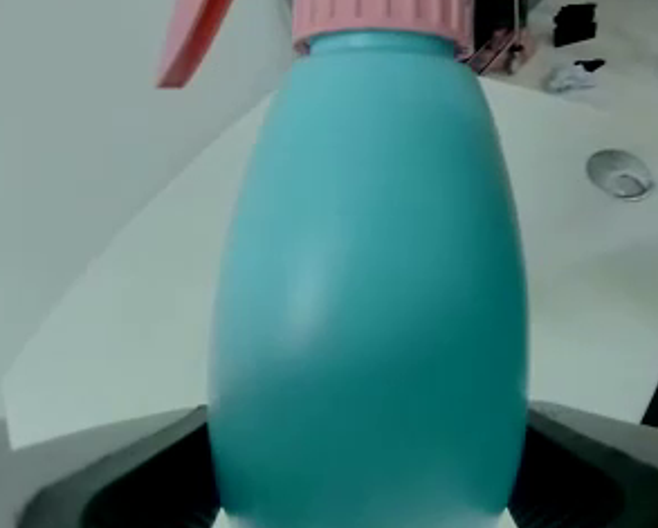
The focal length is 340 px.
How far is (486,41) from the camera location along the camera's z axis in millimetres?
1269

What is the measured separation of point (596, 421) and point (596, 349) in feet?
0.648

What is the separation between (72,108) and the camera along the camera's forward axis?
0.817 m

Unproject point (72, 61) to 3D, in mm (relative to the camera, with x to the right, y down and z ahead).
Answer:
(-734, -551, 749)

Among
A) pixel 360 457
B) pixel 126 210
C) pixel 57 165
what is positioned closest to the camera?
pixel 360 457

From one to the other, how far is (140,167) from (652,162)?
4.173ft

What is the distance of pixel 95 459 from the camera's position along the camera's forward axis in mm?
60

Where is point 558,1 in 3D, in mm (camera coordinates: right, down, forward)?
(1566, -1841, 1655)

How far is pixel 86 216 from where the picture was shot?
3.313 feet

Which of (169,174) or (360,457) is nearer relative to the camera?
(360,457)

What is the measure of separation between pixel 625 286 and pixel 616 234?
0.160ft

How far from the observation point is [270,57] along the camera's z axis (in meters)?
1.134

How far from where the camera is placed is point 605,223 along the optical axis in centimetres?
23.6

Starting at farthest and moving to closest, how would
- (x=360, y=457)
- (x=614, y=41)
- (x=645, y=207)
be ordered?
(x=614, y=41), (x=645, y=207), (x=360, y=457)

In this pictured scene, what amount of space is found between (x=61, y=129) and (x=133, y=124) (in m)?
0.220

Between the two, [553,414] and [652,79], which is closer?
[553,414]

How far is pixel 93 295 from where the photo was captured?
1.412 ft

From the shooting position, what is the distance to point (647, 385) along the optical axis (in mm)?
173

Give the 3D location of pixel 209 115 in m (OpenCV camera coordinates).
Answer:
(-0.428, -0.518, 1.113)

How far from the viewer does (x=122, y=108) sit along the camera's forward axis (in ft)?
3.000

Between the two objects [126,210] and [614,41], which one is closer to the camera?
[126,210]

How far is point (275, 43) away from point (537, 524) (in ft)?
4.579

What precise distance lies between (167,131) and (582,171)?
1.164 meters
